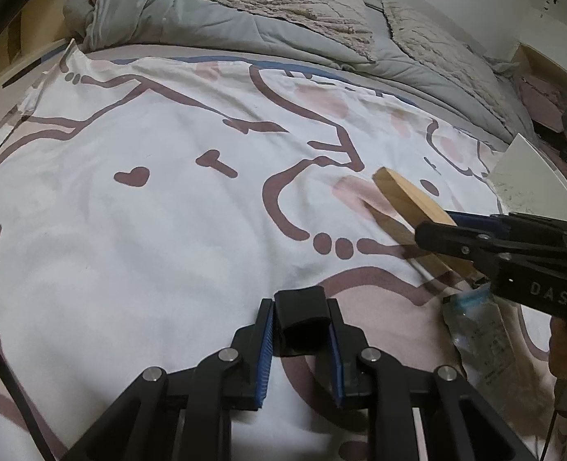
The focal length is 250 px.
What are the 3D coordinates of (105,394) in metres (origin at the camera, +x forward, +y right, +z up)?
(0.072, -0.079, -0.069)

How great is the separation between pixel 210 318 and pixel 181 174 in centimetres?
9.9

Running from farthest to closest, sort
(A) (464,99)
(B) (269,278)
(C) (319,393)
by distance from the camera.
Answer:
(A) (464,99) → (B) (269,278) → (C) (319,393)

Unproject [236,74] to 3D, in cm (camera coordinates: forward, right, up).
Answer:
(24.2, -5.5, 17.7)

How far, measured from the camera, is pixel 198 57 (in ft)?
0.934

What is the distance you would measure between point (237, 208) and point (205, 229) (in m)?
0.025

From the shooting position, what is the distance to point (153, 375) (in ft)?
0.213

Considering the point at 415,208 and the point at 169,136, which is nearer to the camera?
the point at 415,208

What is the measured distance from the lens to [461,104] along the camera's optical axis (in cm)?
60.5

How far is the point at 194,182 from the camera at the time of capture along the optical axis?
156 millimetres

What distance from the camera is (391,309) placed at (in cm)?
13.2

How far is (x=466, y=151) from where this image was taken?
0.334 metres

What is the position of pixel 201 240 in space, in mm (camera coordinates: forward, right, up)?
(133, -45, -5)

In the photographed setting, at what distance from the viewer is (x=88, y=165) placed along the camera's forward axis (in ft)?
0.452

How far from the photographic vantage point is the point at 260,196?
161 millimetres

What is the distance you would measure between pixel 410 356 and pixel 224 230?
0.415ft

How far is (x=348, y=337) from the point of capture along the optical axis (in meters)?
0.087

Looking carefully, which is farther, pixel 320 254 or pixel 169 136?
pixel 169 136

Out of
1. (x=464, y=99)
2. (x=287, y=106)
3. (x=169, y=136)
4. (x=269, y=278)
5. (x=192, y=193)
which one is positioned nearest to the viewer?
(x=269, y=278)

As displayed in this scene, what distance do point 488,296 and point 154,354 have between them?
0.664ft

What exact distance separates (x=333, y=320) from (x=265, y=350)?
3.1 cm

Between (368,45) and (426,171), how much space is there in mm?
486
